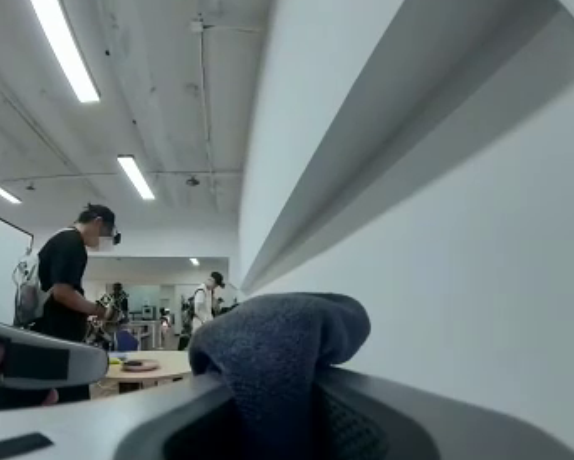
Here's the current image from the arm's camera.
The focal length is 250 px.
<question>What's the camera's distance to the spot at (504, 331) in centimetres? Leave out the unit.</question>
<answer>30.0</answer>
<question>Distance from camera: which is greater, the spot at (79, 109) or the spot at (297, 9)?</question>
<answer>spot at (79, 109)</answer>
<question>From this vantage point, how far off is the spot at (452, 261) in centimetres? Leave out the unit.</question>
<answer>41.6</answer>
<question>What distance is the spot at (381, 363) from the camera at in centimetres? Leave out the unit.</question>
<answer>61.6</answer>
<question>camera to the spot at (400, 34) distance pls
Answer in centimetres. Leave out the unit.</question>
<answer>31.0</answer>
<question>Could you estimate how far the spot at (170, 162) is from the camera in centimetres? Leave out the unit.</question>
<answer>382.7</answer>
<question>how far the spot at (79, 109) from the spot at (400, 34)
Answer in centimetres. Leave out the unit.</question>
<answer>394.2</answer>
